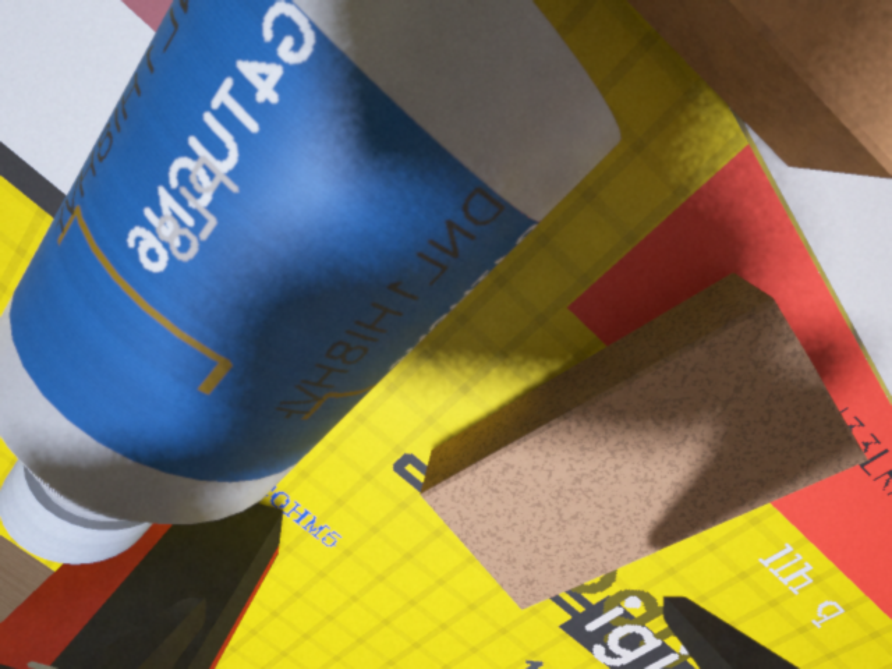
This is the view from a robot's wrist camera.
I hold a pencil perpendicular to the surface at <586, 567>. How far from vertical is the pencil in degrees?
0
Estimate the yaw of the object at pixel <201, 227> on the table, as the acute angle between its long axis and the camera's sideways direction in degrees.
48
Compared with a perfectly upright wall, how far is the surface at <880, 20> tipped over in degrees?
90
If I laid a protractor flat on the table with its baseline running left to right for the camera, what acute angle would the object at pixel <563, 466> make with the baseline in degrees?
37
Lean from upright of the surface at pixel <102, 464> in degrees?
80
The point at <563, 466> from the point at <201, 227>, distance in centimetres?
8.2
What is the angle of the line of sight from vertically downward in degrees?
23
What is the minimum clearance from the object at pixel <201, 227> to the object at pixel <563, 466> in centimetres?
2.8
